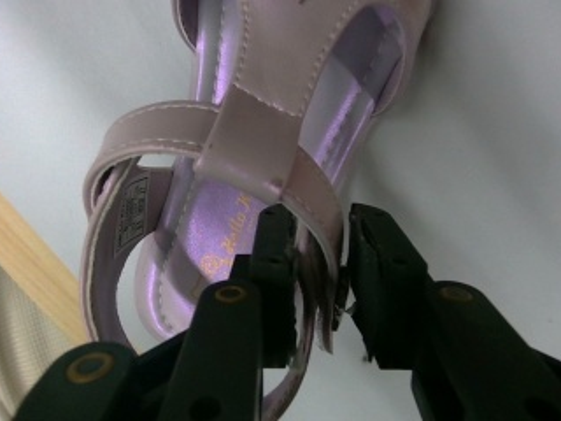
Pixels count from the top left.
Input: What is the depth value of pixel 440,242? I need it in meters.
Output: 0.138 meters
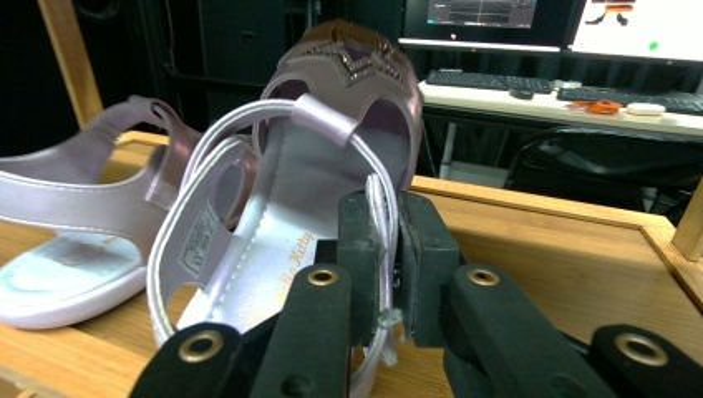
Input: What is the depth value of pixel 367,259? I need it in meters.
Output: 0.081 meters
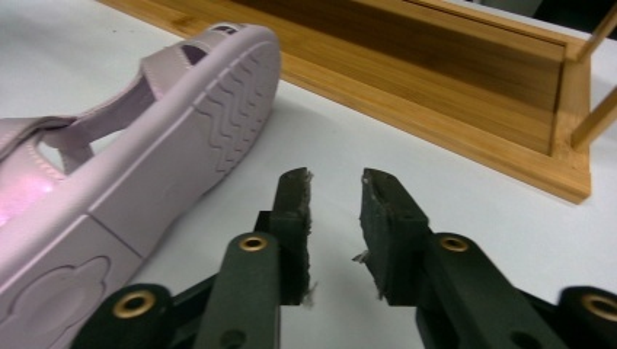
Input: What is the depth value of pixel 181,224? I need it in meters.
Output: 0.151 meters
